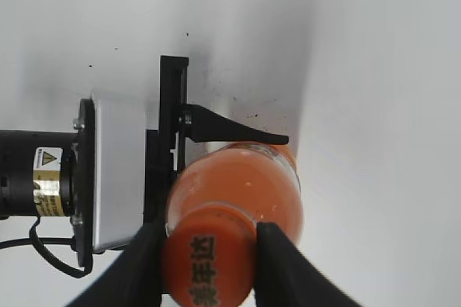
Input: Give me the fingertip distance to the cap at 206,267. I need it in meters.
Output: 0.015 m.
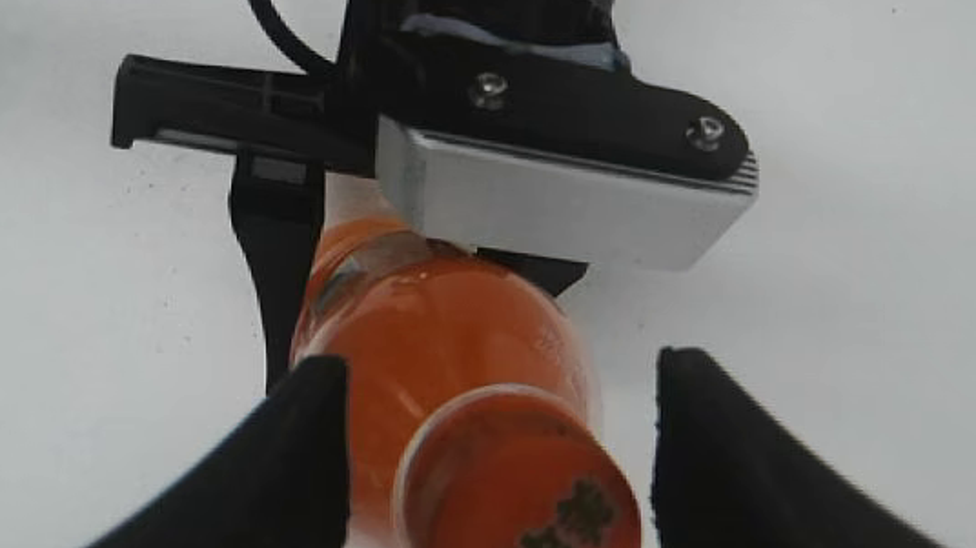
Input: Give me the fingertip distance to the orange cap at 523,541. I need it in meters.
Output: 0.016 m.
